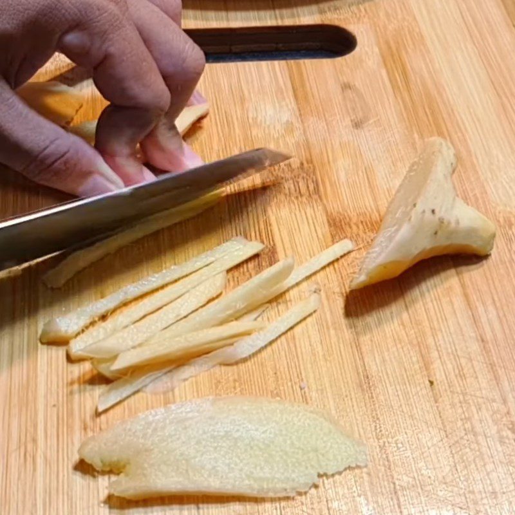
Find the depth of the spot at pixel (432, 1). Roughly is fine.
The spot at pixel (432, 1) sits about 468 millimetres away.
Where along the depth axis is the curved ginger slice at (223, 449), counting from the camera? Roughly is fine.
That's 333 millimetres.
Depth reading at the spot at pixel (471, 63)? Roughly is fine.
Maybe 444 millimetres.
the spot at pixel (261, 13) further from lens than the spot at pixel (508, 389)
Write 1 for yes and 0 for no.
1
